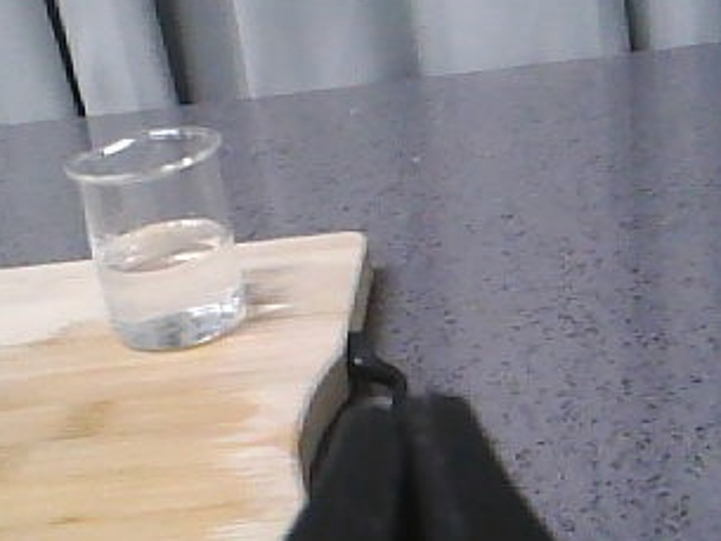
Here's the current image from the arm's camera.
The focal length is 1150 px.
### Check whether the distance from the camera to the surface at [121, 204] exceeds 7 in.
yes

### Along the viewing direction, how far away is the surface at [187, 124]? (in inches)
28.1 in

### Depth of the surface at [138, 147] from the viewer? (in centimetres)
38.9 cm

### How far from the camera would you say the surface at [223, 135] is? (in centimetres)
67.5 cm

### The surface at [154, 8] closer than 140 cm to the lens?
yes

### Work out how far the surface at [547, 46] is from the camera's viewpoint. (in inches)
28.4 in

